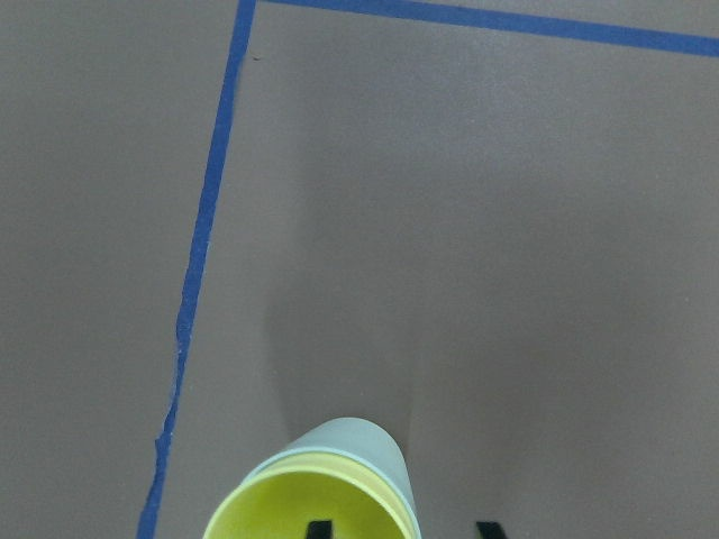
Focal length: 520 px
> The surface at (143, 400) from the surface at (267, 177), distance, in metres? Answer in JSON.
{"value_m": 0.143}
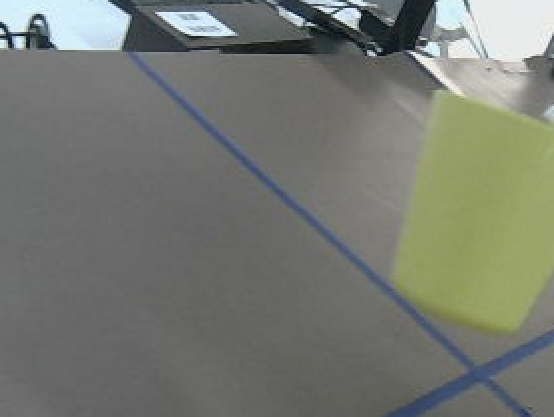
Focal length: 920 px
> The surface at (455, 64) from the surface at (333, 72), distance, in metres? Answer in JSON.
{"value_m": 0.254}
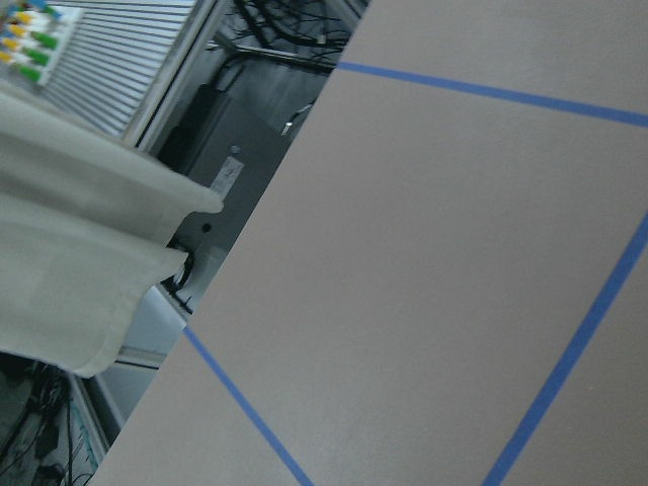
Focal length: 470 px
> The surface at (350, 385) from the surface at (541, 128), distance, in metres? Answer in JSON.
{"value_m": 0.279}
